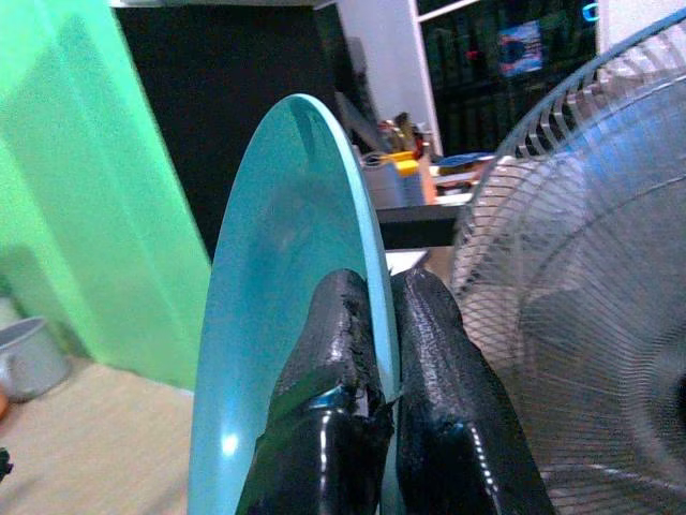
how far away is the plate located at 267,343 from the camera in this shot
214 millimeters
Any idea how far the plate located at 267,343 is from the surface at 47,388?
507 millimeters
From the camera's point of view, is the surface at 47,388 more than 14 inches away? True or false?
True
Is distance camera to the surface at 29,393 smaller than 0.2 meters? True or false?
False
